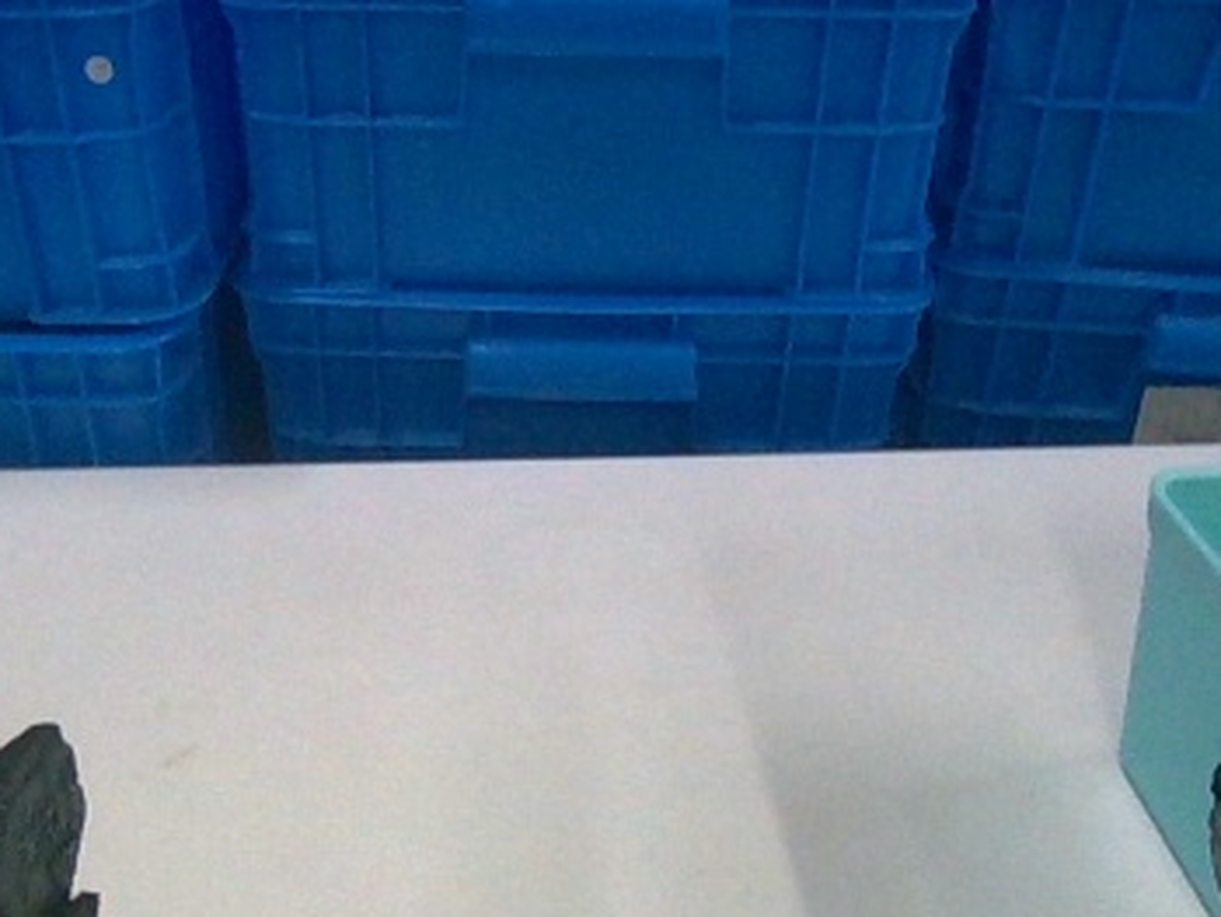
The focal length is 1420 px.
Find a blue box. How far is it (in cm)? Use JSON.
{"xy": [409, 374], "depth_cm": 64.6}
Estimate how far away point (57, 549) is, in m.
0.547
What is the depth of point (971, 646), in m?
0.500
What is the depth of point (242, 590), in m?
0.527
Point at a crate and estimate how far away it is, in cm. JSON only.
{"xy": [640, 102], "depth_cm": 58.0}
